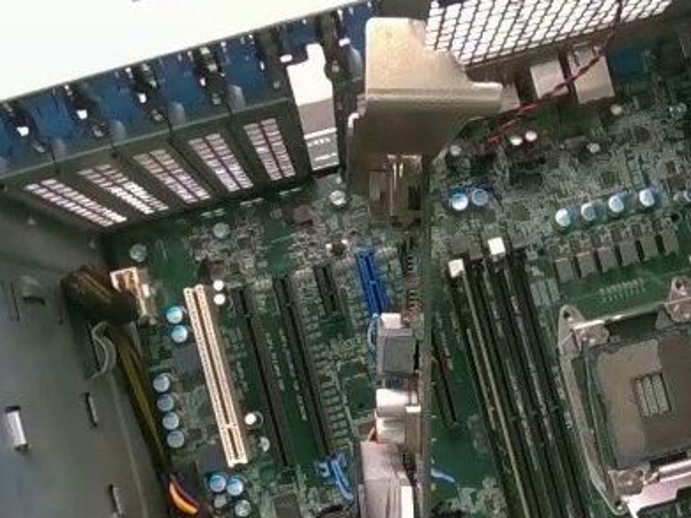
Q1. Give a pixel on the green motherboard, and its distance along the optical axis in centimetres.
A1. x=292, y=501, 32 cm

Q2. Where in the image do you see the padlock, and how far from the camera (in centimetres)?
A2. Not visible

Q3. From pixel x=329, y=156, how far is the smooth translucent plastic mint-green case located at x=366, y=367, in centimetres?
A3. Not in the image

